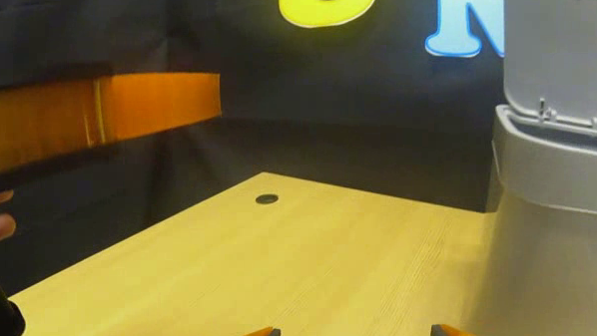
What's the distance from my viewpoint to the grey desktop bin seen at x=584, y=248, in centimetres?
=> 15.0 cm
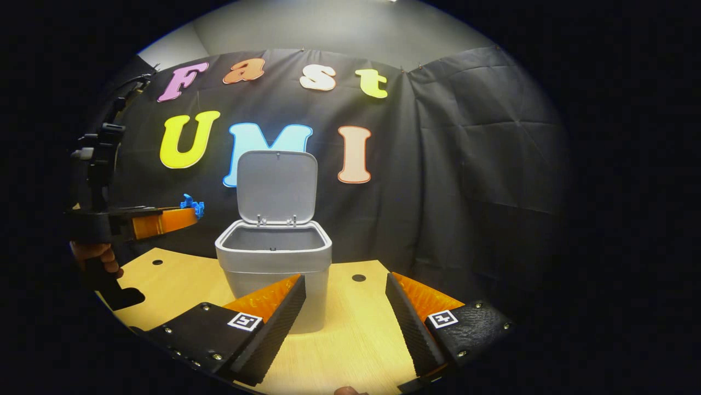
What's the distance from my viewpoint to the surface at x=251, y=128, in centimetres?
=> 58.6 cm
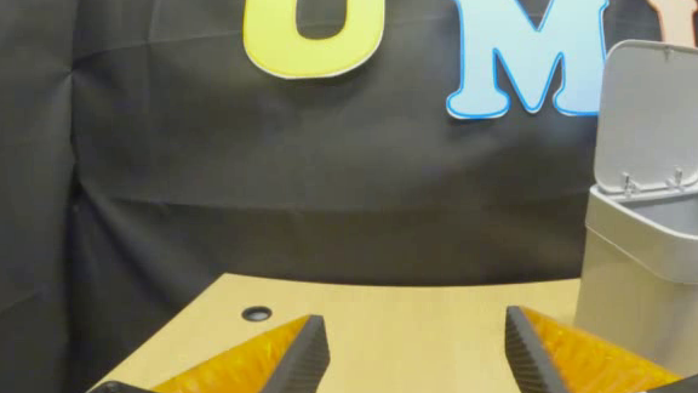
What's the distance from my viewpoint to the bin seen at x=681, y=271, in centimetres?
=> 24.4 cm
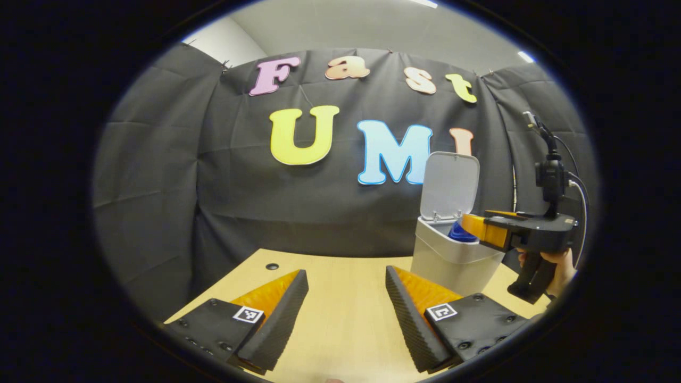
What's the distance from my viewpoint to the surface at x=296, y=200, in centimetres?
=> 76.9 cm
